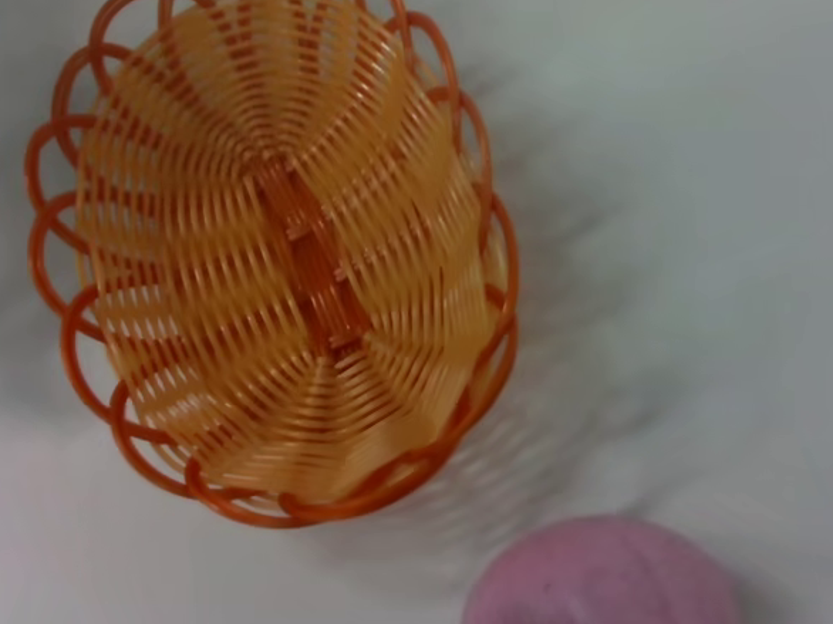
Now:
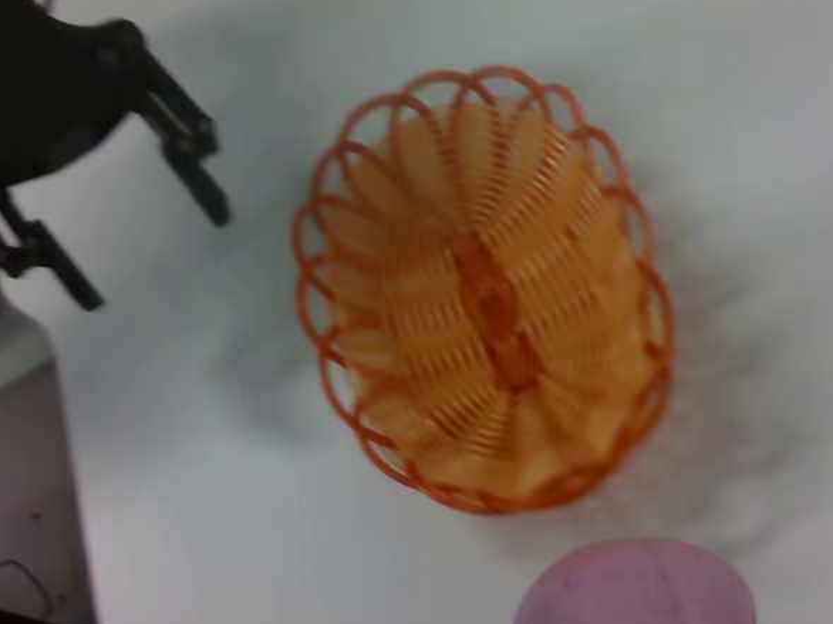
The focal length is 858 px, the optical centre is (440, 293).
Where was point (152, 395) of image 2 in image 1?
out of view
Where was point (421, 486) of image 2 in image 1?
[201, 496]
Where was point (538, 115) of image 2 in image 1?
[348, 1]
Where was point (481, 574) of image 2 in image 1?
[301, 590]
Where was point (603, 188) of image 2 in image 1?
[431, 92]
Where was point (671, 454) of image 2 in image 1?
[528, 419]
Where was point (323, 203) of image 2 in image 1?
[72, 127]
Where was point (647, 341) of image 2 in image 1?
[489, 285]
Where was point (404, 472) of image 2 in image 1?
[180, 477]
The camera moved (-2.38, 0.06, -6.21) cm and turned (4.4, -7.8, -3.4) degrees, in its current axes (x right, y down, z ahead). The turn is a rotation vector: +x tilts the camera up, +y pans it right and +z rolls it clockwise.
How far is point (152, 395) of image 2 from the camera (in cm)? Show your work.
Match in image 1: out of view, so can't triangulate
Depth by eye ≈ 36.1 cm
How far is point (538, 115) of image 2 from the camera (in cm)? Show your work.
Match in image 1: (348, 1)
Lens distortion: small
Corrected for the turn = (348, 1) rotated by (-4.4, 7.8, 3.4) degrees = (481, 72)
Disparity in x = 481 − 538 = -57 px
Pixels from centre = 481 − 440 = 41 px
Depth = (focal length × move right − pixels from centre × move ahead) / disparity = (858 × (-2.38) − 41 × (-6.21)) / (-57) = (-2042.04 − (-254.61)) / (-57) = -1787.43 / (-57) = 31.4 cm
